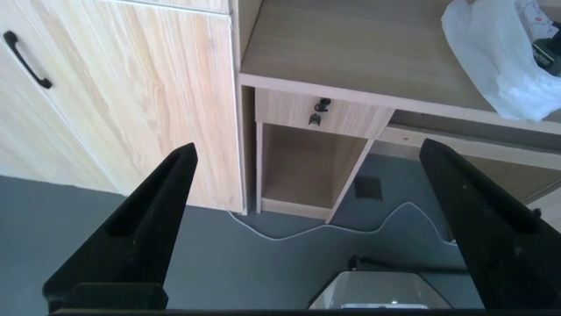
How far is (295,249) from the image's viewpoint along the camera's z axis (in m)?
1.10

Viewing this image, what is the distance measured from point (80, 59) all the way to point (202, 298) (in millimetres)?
792

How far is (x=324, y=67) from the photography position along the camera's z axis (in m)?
0.60

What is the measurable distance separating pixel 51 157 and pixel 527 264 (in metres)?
1.15

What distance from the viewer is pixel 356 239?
1140mm

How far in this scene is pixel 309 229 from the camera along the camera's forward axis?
3.761 ft

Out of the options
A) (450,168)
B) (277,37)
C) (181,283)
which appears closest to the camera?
(450,168)

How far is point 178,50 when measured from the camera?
0.53m

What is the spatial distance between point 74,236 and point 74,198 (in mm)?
158

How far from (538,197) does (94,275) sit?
1.07m

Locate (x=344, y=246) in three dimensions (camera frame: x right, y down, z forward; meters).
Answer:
(0.249, 0.316, 1.121)

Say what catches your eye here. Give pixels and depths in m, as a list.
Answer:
- bag (500, 53): 0.531 m
- open cubby (307, 167): 1.153 m

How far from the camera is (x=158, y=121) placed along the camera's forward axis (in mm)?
703

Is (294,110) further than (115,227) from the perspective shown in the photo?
Yes

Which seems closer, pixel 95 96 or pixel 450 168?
pixel 450 168

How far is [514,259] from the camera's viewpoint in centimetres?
7.8

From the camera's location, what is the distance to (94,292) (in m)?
0.07

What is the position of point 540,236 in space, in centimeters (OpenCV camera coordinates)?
(7.2, 2.0, 7.9)
